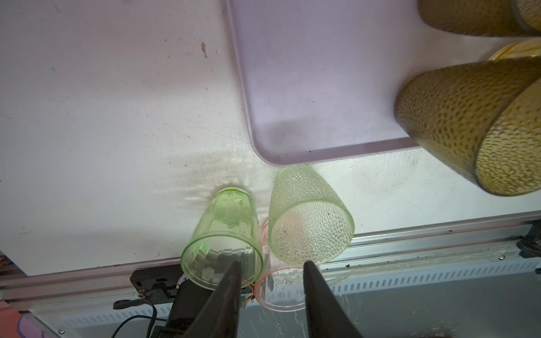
Operator: how should the end effector move to reach the pale green dimpled tumbler seen at (301, 196), relative to itself
Reply in plain English.
Robot: The arm brings its fingertips to the pale green dimpled tumbler seen at (301, 196) by translating the gripper 0.025 m right, 0.001 m up and 0.062 m forward.
Operator: Left/right offset of the green faceted translucent tumbler seen at (228, 229) with respect to the end effector? Reply in plain English.
Robot: The left-right offset of the green faceted translucent tumbler seen at (228, 229) with respect to the end effector is 0.035 m left.
Operator: Robot, how far are your fingertips from the pale lilac tray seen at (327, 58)? Reply in plain English.
Robot: The distance from the fingertips to the pale lilac tray is 0.167 m.
Operator: What's the approach distance from the fingertips to the green faceted translucent tumbler seen at (228, 229)? Reply in plain English.
Robot: The axial distance from the jaws to the green faceted translucent tumbler seen at (228, 229) is 0.060 m.
